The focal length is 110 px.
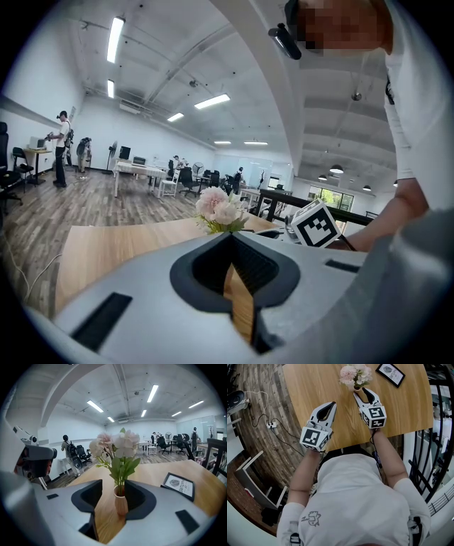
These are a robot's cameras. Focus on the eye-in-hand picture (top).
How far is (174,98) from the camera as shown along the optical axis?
3.416 m

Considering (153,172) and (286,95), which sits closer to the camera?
(286,95)

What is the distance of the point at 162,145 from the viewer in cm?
476.6

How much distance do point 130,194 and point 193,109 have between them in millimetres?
4213

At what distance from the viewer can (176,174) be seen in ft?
10.531

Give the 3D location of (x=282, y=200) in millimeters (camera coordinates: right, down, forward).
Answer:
(531, 194, 962)

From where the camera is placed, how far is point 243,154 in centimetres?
547.0

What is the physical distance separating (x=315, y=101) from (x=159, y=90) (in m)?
4.978

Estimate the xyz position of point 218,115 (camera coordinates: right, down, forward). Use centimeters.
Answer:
(-40.6, -293.7, 437.0)

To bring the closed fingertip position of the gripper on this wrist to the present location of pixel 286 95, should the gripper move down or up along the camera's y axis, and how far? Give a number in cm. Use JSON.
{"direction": "up", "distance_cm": 105.2}

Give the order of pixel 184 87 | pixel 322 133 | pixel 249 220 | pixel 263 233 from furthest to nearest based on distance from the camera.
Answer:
1. pixel 322 133
2. pixel 184 87
3. pixel 249 220
4. pixel 263 233

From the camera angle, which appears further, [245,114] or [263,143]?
[263,143]

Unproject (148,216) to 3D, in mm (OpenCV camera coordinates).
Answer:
(-1437, 655, 1608)

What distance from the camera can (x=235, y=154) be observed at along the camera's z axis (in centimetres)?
558.9

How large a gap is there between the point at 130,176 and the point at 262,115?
6.057 m

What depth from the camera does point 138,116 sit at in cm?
355.3

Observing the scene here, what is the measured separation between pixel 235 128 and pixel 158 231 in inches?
231.61

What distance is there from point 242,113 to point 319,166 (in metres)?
4.777

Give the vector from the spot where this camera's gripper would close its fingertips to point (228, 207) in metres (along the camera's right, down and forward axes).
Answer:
(-0.006, -0.001, 0.091)

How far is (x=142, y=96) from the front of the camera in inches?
112.20

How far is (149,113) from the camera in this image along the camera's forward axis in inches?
144.59

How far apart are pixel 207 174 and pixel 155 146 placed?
3.029m

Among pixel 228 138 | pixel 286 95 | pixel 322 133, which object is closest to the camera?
pixel 286 95

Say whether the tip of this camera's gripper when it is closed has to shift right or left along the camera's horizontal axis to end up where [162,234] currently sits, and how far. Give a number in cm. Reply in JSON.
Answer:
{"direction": "left", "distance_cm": 30.0}

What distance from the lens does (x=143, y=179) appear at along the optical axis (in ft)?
13.060

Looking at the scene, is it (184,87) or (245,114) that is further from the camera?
(245,114)

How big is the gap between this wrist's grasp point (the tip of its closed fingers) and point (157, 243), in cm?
42.8
